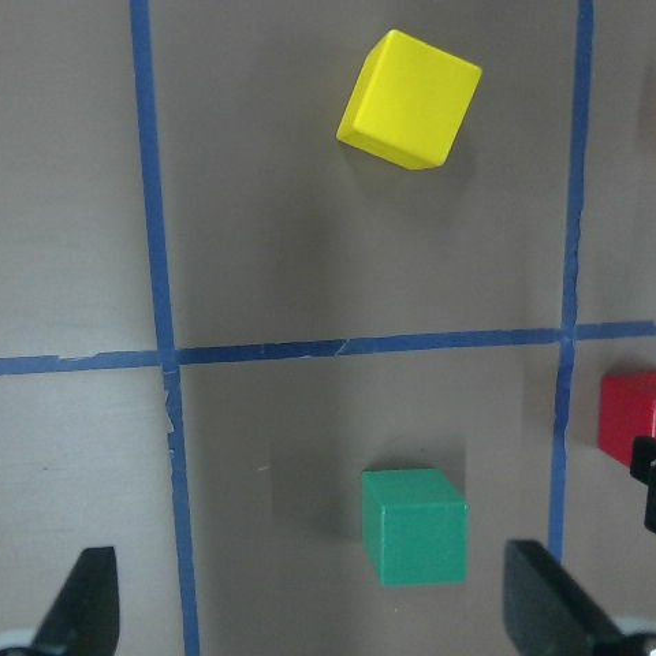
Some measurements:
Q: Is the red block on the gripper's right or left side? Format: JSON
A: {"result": "right"}
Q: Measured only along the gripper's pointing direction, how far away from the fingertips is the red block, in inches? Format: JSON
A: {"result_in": 7.7}
